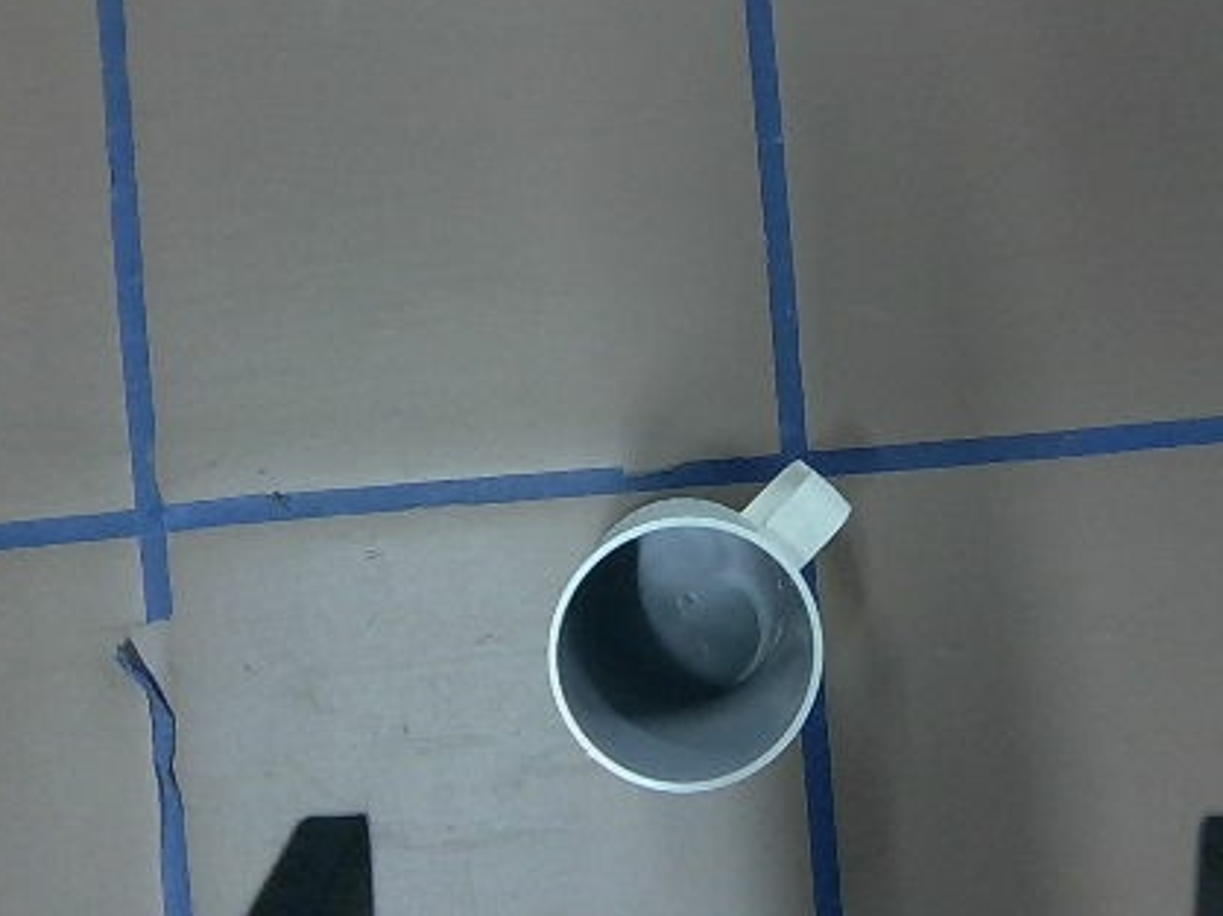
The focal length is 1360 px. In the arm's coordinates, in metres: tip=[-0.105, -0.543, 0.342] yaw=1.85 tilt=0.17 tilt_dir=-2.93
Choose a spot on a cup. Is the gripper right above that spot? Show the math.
Cup: at (683, 627)
Spot straight below the gripper: (703, 568)
Gap right in the picture ≈ -0.007 m
Gap up in the picture ≈ -0.022 m
Picture right, in the arm's axes = (cos(yaw), sin(yaw)) = (cos(1.85), sin(1.85)) = (-0.276, 0.961)
Picture up, in the arm's axes = (-sin(yaw), cos(yaw)) = (-0.961, -0.276)
Move = gap right × picture right + gap up × picture up = -0.007 × (-0.276, 0.961) + (-0.022) × (-0.961, -0.276) = (0.023, -0.001) m
Target = tip + move = (-0.105, -0.543) + (0.023, -0.001) = (-0.082, -0.544) m
Distance to move = √(0.023² + (-0.001)²) = 0.023 m
Lined up (within 0.02 m)? 0.023 ≥ 0.02, so no
